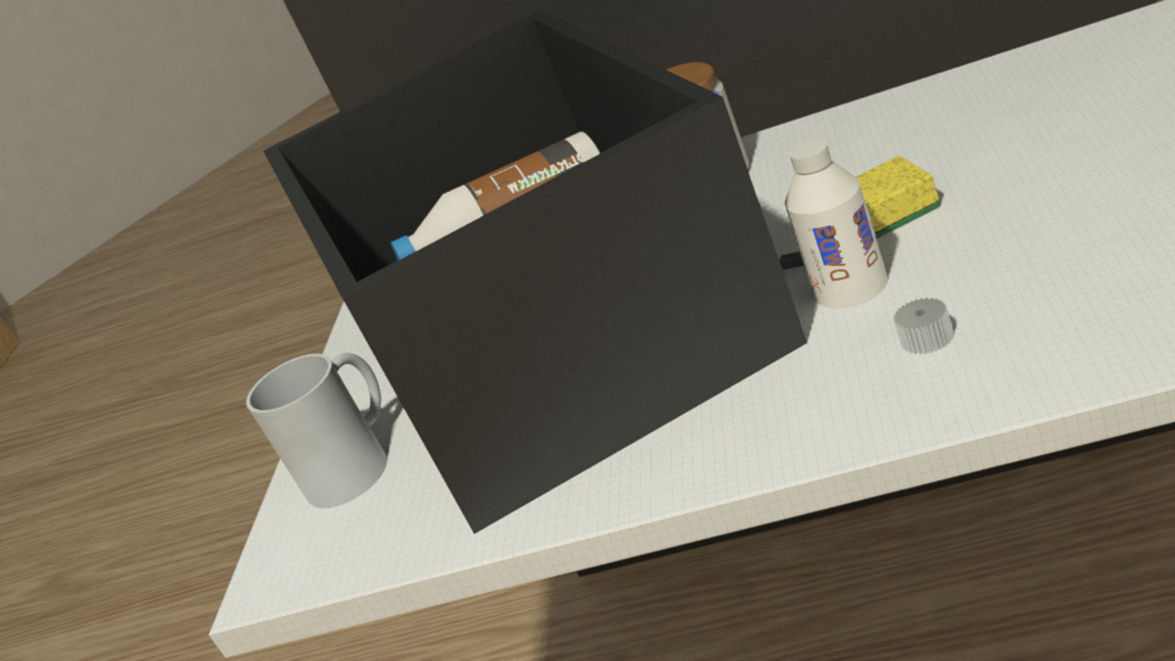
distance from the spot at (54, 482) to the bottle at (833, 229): 96 inches
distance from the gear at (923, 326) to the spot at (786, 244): 9 inches
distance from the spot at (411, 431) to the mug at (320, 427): 4 inches
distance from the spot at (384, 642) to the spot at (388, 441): 39 inches
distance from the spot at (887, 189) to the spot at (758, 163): 9 inches
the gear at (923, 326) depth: 36 inches
